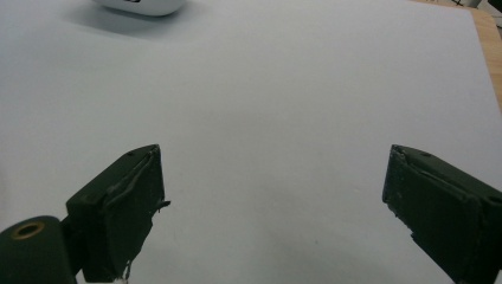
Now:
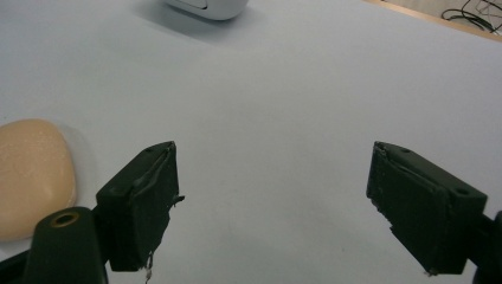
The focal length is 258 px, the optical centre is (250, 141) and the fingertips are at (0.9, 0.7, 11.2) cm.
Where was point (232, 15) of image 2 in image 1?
[173, 10]
